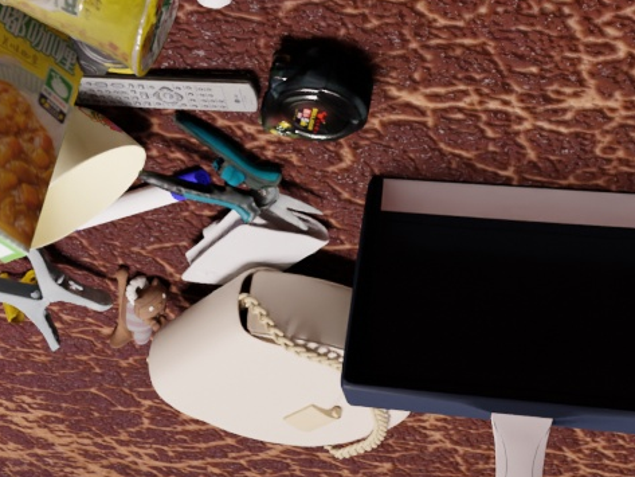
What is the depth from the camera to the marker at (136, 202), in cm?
98.5
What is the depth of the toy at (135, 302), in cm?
112.7
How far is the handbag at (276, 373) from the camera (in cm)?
107.5
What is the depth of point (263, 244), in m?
0.991
